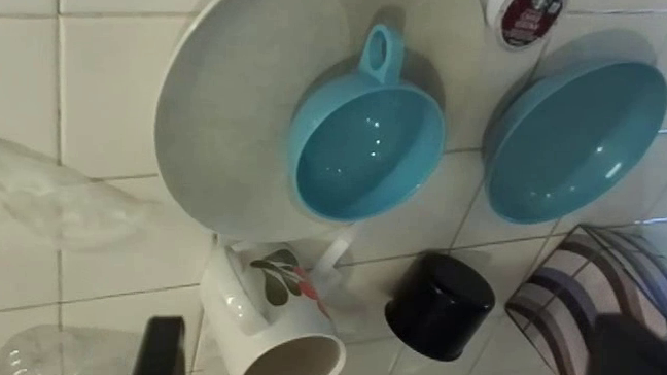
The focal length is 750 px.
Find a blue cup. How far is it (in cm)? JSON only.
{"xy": [371, 138], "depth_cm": 49.8}
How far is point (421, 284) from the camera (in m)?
0.621
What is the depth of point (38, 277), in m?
0.521
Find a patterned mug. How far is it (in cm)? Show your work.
Location: (282, 326)
Edges: (219, 348), (318, 298)
Size in pixels = √((318 - 219)² + (348 - 298)²) = 111 px
Real size ≈ 7.8 cm
Distance from the camera = focal length · real size / size in pixels = 750 · 7.8 / 111 = 52.7 cm
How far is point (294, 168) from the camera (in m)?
0.470
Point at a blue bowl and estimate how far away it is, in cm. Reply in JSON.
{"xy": [574, 138], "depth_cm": 57.9}
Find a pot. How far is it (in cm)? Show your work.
Location: (439, 305)
Edges: (408, 347), (466, 263)
Size in pixels = √((466 - 408)² + (347 - 263)²) = 102 px
Real size ≈ 8.8 cm
Distance from the camera = focal length · real size / size in pixels = 750 · 8.8 / 102 = 64.7 cm
